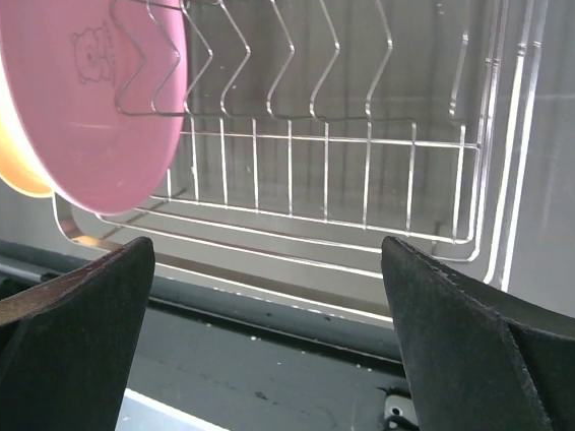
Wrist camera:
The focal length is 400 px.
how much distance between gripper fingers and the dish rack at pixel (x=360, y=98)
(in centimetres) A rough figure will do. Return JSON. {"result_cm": 18}
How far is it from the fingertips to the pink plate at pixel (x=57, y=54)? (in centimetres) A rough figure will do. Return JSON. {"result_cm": 18}
